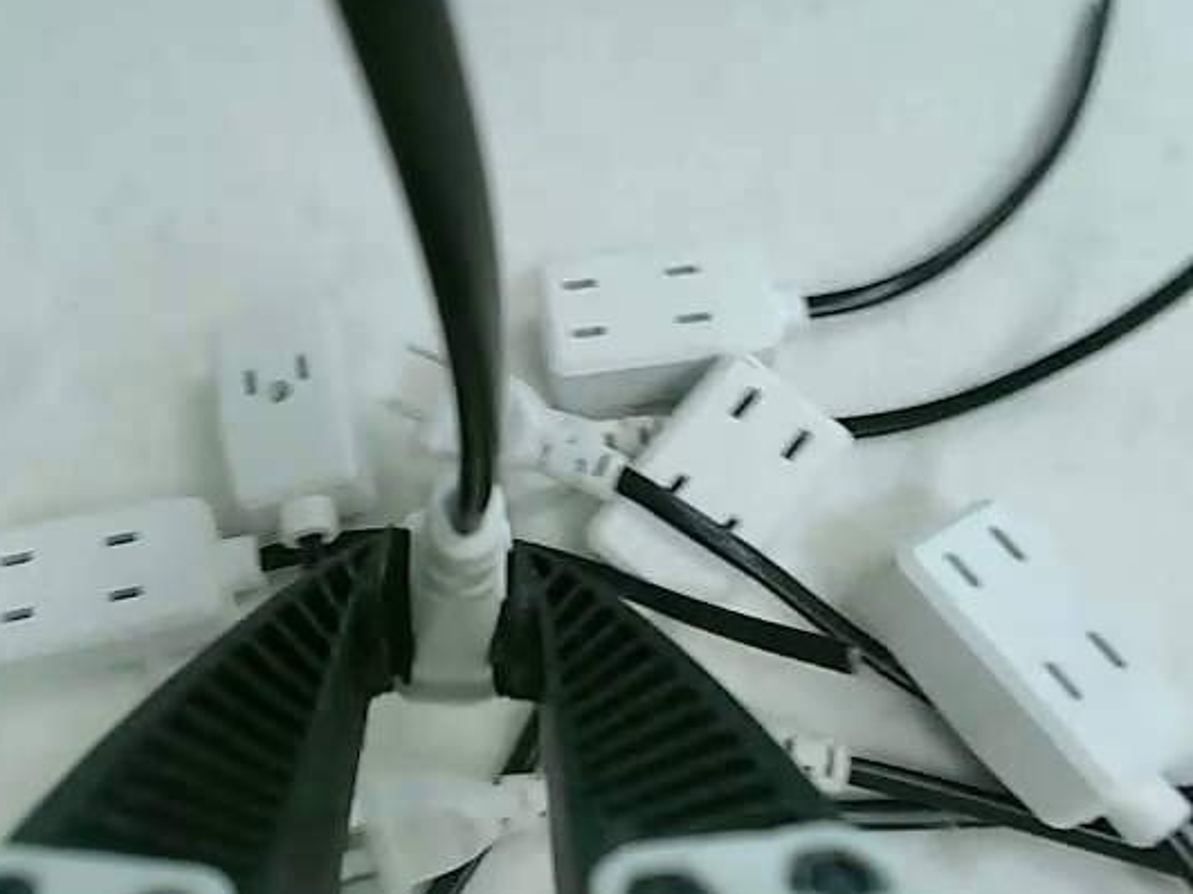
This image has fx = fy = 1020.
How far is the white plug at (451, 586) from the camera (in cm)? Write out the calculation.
Physical size ≈ 1.2 cm
Opposite edges: (409, 586), (505, 588)
Size in the image = sqrt((505 - 409)^2 + (588 - 586)^2) = 96 px
Depth = focal length * physical size / size in the image = 1020 * 1.2 / 96 = 12.8 cm
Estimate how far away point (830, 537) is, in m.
0.207
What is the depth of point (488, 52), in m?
0.281
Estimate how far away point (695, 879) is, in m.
0.074
